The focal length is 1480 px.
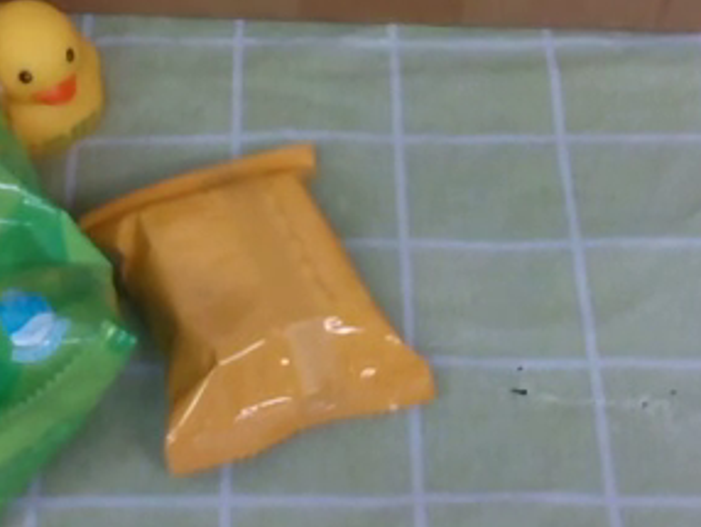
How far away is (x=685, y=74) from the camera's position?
0.460 metres

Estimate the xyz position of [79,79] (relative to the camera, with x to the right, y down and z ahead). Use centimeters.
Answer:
(-7.7, -5.2, 42.1)

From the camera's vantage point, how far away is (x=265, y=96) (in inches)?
17.68

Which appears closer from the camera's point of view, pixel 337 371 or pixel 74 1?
pixel 337 371

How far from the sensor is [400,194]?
1.406 feet

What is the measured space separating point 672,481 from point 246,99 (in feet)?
0.555

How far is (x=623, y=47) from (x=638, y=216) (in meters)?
0.067

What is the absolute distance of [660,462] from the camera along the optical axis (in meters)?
0.379

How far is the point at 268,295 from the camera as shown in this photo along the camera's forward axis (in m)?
0.372

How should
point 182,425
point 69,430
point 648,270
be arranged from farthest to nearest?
point 648,270
point 182,425
point 69,430

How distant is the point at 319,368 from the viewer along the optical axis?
369 millimetres

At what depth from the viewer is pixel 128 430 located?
0.379 meters

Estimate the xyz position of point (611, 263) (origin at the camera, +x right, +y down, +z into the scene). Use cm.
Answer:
(7.2, 0.0, 41.6)

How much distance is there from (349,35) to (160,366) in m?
0.134

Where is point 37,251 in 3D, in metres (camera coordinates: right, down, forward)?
(-0.073, -0.003, 0.347)

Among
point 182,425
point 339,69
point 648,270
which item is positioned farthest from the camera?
point 339,69

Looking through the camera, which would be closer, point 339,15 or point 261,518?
point 261,518

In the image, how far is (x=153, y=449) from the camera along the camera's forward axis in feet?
1.232

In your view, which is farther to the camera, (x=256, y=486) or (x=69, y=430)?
(x=256, y=486)

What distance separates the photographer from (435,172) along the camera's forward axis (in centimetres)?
43.3

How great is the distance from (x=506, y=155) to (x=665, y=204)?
4.7cm

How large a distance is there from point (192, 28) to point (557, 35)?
0.114m

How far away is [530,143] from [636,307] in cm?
6.3
